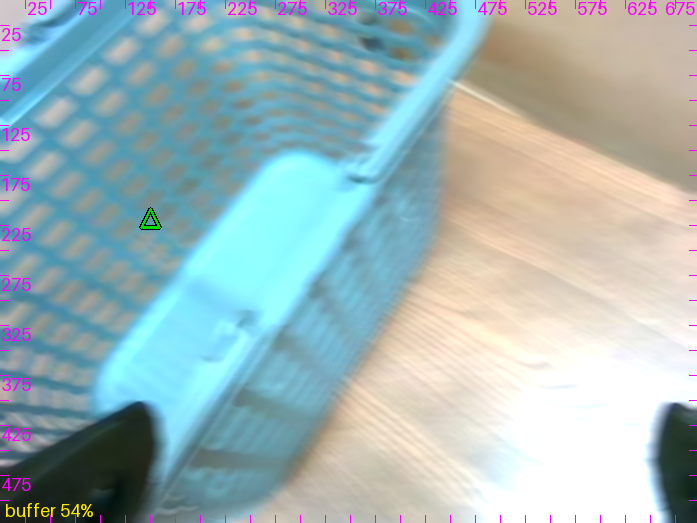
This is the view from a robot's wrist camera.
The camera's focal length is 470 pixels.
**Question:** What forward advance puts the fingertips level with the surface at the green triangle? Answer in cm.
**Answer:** 36.3 cm

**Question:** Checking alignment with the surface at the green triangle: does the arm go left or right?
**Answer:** Left

